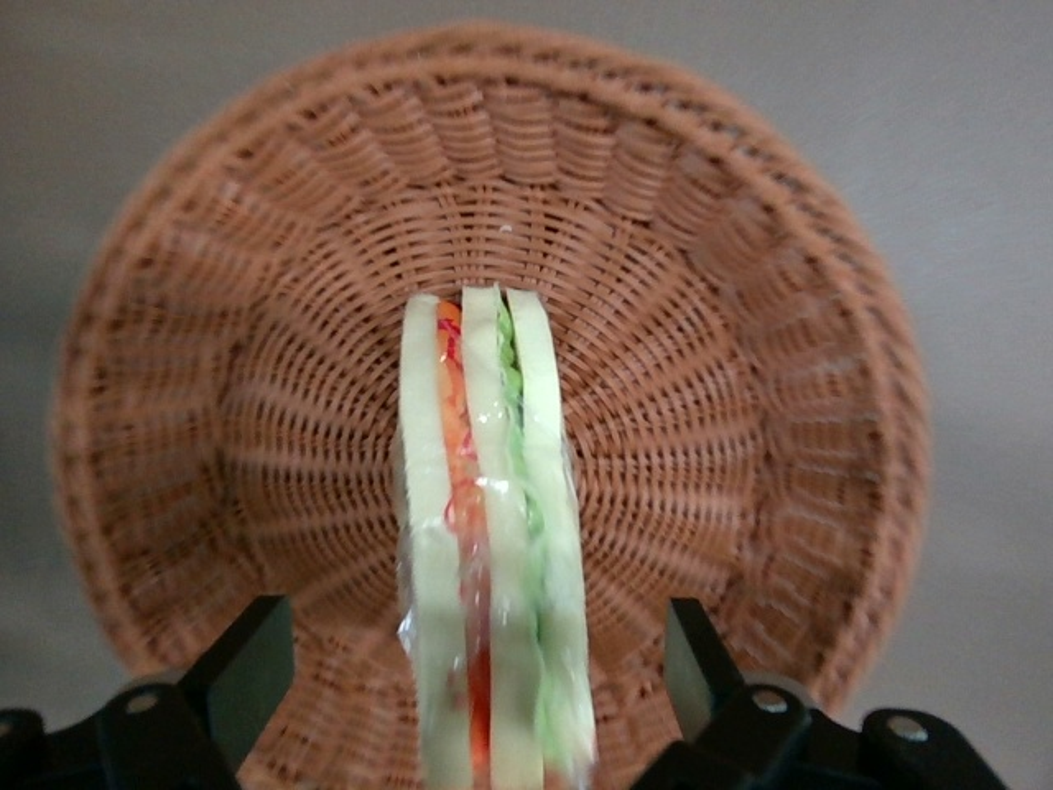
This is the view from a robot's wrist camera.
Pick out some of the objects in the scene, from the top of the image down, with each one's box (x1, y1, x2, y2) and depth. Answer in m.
brown wicker basket: [54, 25, 928, 788], 0.247 m
wrapped sandwich: [398, 288, 596, 790], 0.164 m

